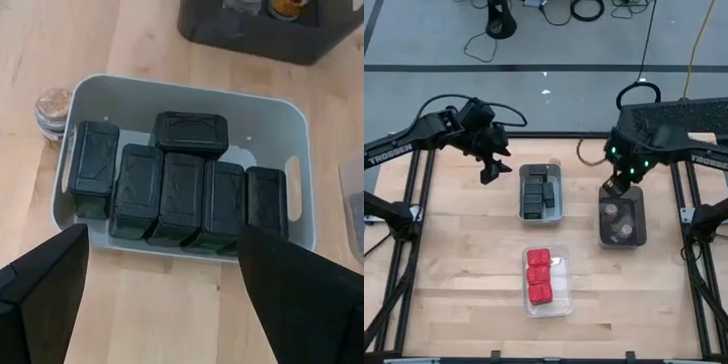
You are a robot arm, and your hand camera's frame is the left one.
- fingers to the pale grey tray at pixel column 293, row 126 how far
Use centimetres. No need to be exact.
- 22 cm away.
